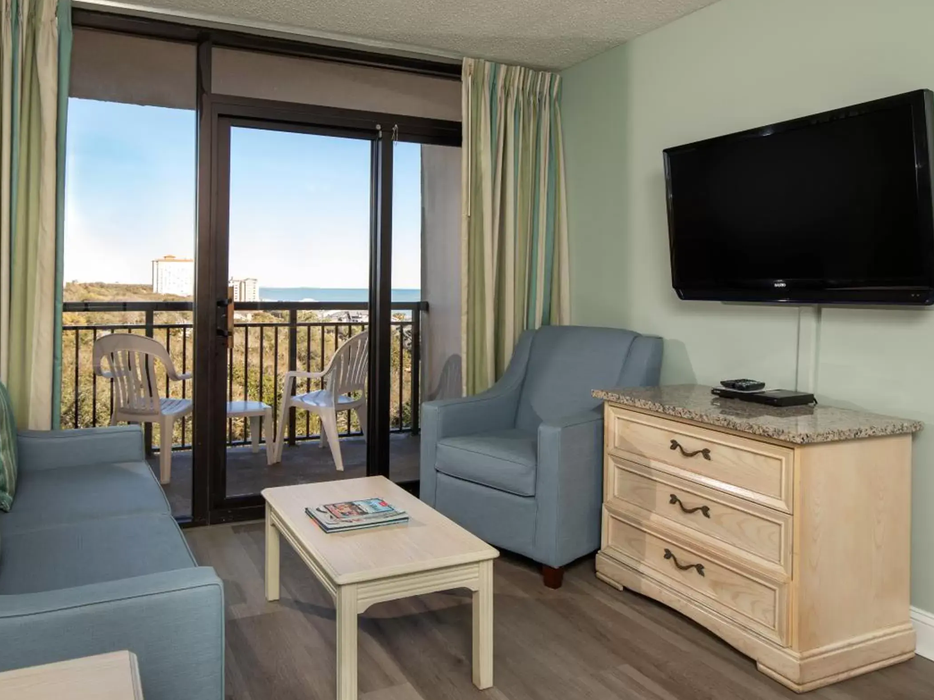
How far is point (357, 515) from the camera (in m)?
2.332
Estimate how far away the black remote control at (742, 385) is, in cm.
271.3
